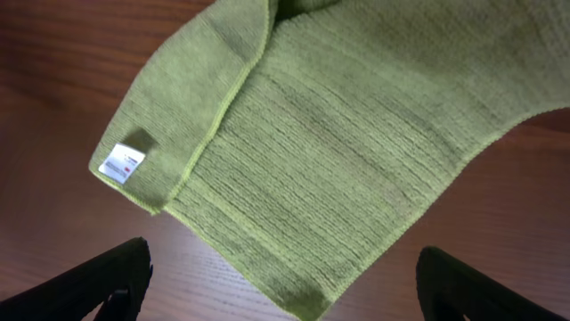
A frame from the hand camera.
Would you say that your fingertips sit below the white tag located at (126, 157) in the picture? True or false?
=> True.
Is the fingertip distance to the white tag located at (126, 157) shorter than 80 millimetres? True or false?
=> False.
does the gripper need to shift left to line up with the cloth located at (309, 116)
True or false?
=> False.
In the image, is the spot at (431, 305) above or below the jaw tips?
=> Below.
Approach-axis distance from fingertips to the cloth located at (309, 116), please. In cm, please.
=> 13.5 centimetres.
